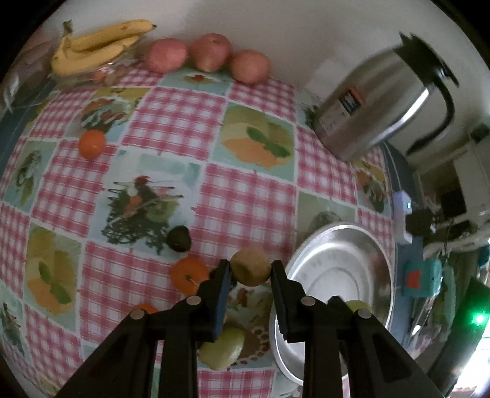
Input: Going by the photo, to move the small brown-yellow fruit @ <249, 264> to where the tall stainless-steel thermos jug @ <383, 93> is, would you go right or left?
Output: Right
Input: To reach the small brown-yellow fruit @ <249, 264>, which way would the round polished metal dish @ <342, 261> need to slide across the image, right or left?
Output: Left
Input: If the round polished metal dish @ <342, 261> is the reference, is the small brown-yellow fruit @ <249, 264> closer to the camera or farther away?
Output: Closer
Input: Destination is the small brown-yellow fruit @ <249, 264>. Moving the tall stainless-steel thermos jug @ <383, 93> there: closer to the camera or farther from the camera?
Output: Closer
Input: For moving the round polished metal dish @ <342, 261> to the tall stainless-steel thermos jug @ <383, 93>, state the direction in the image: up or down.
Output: Up
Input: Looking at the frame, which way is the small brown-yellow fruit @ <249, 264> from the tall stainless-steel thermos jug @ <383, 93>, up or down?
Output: Down
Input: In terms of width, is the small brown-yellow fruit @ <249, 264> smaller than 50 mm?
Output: Yes
